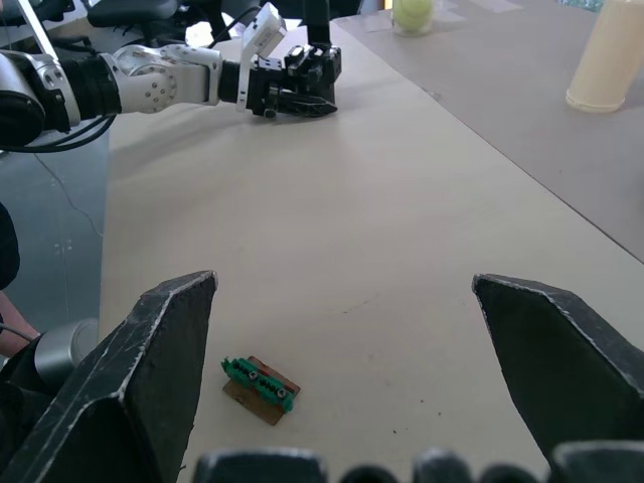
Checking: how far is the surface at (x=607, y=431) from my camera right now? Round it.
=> Approx. 0.06 meters.
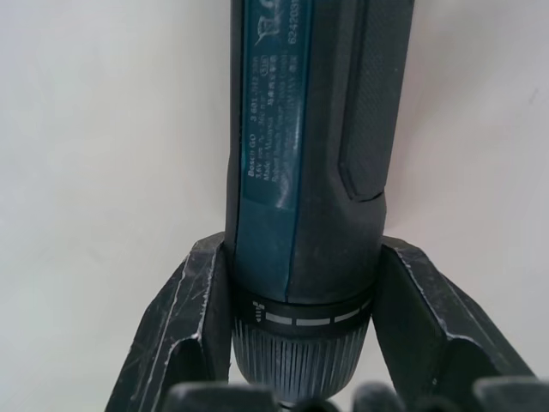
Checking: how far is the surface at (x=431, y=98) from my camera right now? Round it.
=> Approx. 0.08 meters.
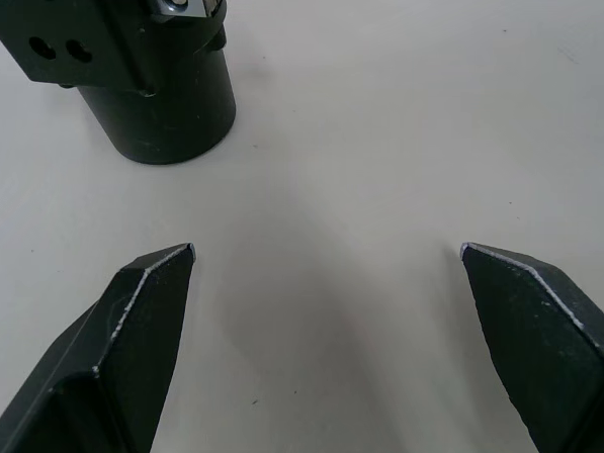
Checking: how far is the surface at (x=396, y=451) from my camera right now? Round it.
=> Approx. 0.09 meters.
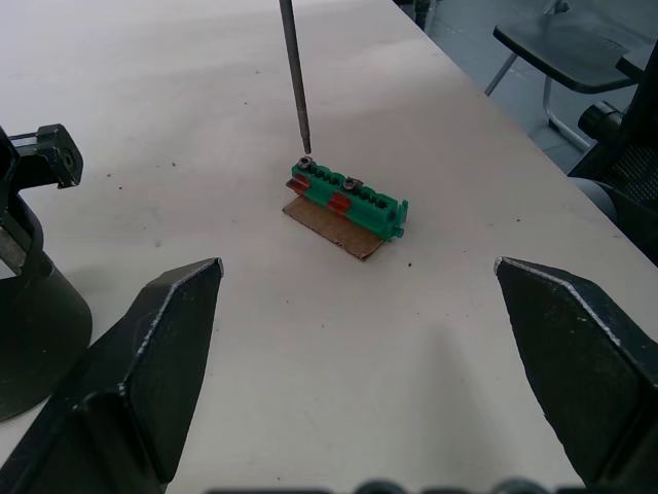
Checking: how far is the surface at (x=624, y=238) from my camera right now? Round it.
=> Approx. 0.15 meters.
